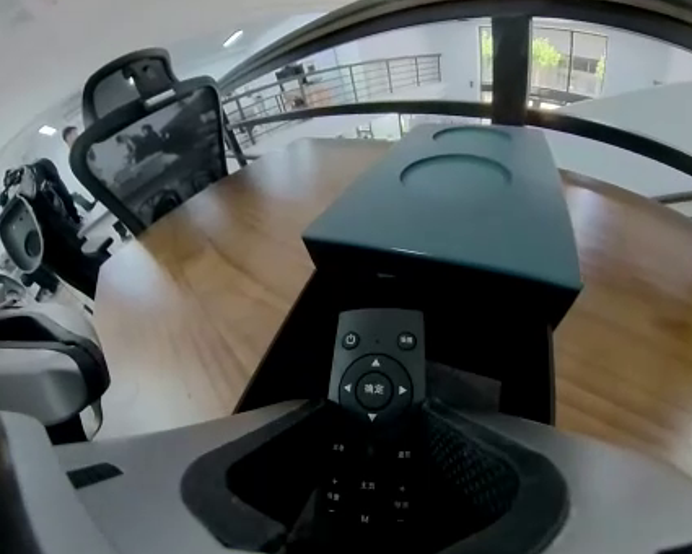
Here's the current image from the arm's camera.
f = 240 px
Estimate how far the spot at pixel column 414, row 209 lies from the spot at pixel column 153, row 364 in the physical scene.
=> Around 0.258 meters, point to point.
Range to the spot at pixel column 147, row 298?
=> I'd say 0.277 meters.
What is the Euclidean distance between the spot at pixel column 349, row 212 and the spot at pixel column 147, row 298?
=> About 0.293 meters apart.
